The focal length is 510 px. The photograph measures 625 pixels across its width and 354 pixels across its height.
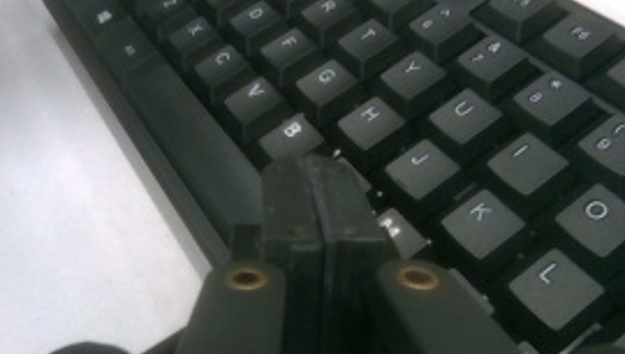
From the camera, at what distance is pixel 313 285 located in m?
0.076

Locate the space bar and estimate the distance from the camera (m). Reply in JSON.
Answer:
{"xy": [174, 102], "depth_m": 0.150}

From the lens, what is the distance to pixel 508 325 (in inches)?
4.35

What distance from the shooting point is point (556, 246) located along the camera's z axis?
0.117 metres

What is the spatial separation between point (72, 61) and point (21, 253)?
83 millimetres

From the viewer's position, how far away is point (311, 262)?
0.075 metres

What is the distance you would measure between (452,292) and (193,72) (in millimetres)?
114

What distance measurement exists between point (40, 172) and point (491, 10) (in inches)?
6.02

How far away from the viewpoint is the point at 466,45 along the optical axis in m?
0.149

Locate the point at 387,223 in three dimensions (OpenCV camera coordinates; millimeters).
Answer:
(17, 11, 119)

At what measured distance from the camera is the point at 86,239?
148mm

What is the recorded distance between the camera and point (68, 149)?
0.168 metres

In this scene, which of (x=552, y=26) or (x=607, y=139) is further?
(x=552, y=26)

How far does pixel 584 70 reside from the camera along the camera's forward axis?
0.138 m

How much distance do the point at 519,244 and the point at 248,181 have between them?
6.5cm

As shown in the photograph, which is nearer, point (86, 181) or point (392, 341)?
point (392, 341)

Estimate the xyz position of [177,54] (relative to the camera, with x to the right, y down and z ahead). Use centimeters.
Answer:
(-4.5, -4.0, 16.1)

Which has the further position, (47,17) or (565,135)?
(47,17)
